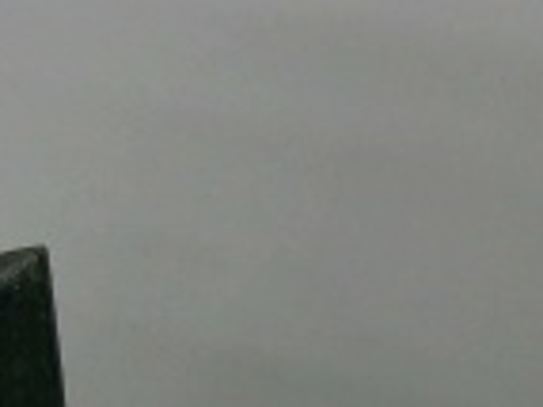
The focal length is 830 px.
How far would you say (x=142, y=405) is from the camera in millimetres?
117

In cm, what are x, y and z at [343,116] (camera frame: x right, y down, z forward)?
(1.3, -1.5, 14.4)

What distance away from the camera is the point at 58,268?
0.425 feet

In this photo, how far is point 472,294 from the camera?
0.125 meters

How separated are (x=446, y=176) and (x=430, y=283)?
0.021 meters

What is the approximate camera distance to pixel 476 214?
133 millimetres

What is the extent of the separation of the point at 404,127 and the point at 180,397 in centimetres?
6.0

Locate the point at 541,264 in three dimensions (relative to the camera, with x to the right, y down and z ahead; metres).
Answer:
(0.043, 0.010, 0.128)

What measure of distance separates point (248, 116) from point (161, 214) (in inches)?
0.96

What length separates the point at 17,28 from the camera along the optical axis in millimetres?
157

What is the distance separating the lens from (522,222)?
0.432 ft

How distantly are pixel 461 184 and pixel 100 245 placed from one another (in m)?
0.059

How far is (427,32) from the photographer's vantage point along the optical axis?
15.5 centimetres

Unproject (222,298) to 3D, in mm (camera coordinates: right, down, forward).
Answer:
(-7, 14, 126)

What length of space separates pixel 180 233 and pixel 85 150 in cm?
2.3

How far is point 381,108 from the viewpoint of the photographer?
0.145m

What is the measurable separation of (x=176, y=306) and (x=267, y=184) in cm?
2.6

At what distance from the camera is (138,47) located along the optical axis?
154mm
